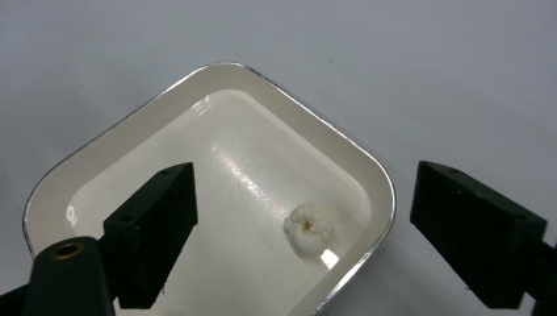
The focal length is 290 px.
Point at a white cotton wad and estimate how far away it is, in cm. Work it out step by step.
Position in the image: (308, 228)
Edge pixels: (296, 208), (322, 252)
Size in the image = √((322 - 296)² + (252 - 208)²) = 51 px
Actual size ≈ 2.3 cm
Depth = focal length × actual size / size in the image = 290 × 2.3 / 51 = 13.1 cm
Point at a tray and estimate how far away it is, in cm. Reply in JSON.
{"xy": [275, 161], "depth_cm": 16.3}
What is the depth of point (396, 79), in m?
0.186
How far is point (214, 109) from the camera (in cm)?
19.0
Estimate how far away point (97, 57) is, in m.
0.241
